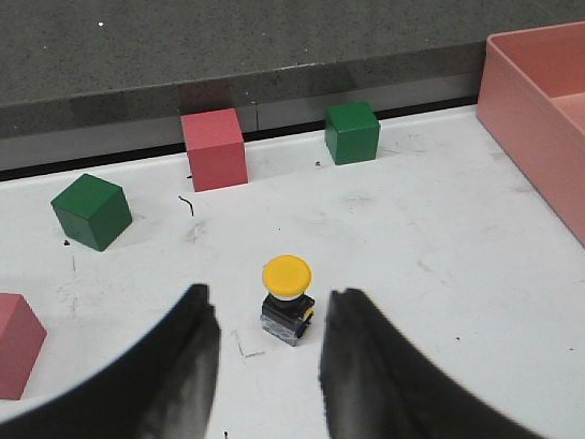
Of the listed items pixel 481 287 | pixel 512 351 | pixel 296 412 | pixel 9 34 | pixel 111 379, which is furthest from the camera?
pixel 9 34

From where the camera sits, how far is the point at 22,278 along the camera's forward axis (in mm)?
495

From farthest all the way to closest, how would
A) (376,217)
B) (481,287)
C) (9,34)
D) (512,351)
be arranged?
(9,34) → (376,217) → (481,287) → (512,351)

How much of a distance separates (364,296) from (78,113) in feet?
1.674

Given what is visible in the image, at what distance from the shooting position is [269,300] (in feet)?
1.411

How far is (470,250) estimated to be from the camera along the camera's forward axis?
514 mm

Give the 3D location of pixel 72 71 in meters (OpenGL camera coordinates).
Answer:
(-0.237, 0.160, -0.562)

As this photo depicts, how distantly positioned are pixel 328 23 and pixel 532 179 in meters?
0.293

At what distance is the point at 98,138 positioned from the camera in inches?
23.04

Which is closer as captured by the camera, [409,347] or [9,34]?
[409,347]

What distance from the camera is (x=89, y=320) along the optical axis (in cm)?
46.4

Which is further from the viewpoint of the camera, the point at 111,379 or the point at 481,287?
the point at 481,287

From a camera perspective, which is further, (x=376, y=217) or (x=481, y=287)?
(x=376, y=217)

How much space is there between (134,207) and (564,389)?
42.6 cm

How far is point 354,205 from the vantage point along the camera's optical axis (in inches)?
21.88

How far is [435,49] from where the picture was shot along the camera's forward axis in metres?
0.590

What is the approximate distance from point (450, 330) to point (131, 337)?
0.891 feet

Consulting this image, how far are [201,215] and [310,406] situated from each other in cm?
22.9

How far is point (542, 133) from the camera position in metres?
0.528

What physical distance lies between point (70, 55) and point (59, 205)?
0.647 feet

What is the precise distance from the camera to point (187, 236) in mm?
529

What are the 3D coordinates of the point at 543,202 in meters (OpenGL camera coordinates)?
(0.260, 0.018, -0.555)

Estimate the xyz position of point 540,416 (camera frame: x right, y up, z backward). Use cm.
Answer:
(18.6, -14.8, -40.7)
